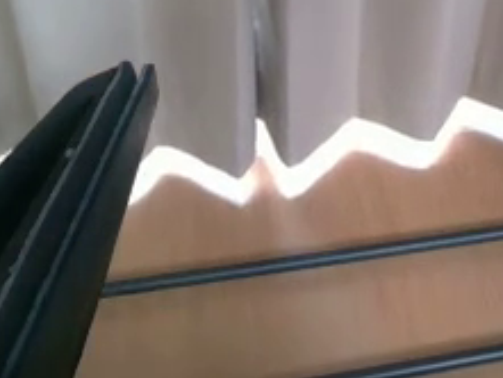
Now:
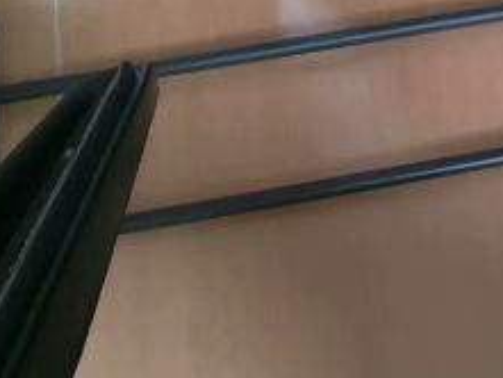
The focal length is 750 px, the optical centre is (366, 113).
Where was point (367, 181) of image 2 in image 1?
out of view
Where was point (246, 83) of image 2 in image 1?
[243, 297]
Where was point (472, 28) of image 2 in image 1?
[439, 253]
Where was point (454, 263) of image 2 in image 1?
out of view
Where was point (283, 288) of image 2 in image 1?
out of view
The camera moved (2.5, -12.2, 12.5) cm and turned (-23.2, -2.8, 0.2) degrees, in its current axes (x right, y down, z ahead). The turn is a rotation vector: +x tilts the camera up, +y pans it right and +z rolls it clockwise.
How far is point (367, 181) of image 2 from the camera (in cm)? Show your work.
In image 1: out of view, so can't triangulate
Estimated depth ≈ 75.9 cm
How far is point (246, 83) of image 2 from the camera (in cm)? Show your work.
In image 1: (243, 297)
Lens distortion: small
Corrected for the turn = (243, 297) rotated by (23.2, 2.8, -0.2) degrees = (283, -11)
Shift in y = -11 - 83 = -94 px
Pixels from centre = -11 - 113 = -124 px
Depth = (focal length · move down - pixels from centre · move ahead) / shift = (750 · (-12.2) - (-124) · 12.5) / (-94) = (-9150 - (-1550)) / (-94) = -7600 / (-94) = 80.9 cm
